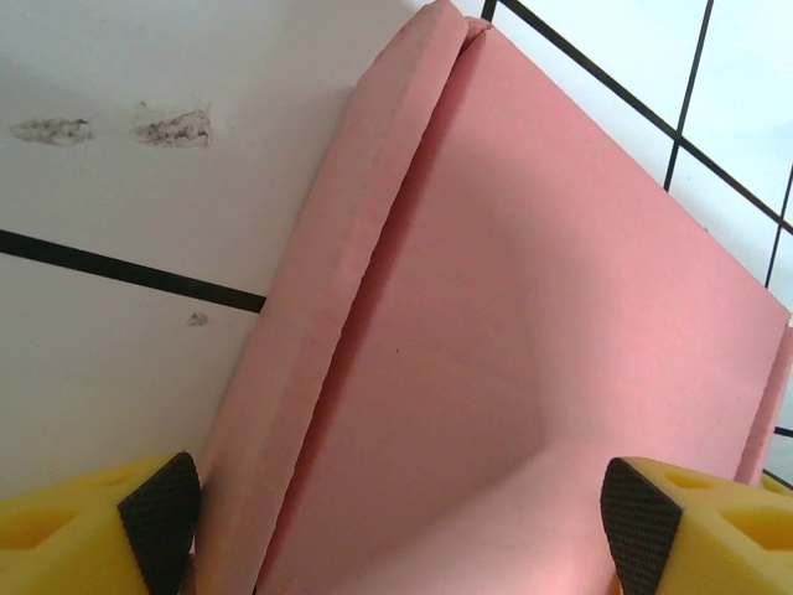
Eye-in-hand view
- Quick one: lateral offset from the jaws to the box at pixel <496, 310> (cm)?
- 2 centimeters to the right
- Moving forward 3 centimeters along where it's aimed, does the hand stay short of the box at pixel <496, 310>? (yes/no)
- no
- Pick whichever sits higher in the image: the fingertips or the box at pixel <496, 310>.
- the box at pixel <496, 310>
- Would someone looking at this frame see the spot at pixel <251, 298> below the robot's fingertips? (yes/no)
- no
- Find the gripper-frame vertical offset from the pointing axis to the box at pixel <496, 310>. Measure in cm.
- 3 centimeters up
